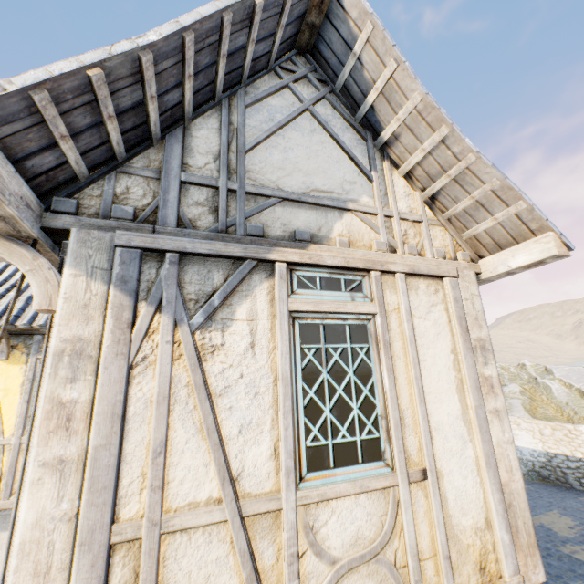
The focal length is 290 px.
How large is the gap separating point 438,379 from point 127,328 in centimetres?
280

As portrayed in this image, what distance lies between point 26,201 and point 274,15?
2.71 m

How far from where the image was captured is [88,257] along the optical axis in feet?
6.97

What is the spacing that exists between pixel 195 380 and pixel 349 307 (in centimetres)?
146

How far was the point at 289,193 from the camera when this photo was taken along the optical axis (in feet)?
9.80

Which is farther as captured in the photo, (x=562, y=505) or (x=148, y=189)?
(x=562, y=505)

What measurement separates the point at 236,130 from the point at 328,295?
196 cm

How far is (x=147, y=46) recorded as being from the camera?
1.94m

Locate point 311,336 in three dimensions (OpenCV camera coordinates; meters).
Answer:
(0.17, 0.39, 2.55)

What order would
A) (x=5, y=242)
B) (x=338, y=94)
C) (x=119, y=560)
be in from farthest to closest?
(x=338, y=94)
(x=5, y=242)
(x=119, y=560)

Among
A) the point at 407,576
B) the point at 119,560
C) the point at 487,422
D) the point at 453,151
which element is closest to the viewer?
the point at 119,560

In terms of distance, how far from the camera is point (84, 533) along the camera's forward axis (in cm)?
168

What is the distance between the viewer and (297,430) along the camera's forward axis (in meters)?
2.29

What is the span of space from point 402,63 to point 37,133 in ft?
10.7

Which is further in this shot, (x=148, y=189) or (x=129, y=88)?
(x=148, y=189)

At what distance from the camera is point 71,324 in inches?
77.8

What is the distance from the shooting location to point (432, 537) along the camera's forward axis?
242 cm

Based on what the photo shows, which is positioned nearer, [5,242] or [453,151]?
[5,242]

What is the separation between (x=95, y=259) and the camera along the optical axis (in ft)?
7.00

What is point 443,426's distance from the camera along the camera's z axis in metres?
2.75

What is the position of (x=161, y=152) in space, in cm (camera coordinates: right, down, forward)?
(-119, -127, 267)

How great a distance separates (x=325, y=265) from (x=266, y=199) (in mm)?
894

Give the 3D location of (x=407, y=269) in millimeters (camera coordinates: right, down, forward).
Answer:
(1215, -235, 3072)
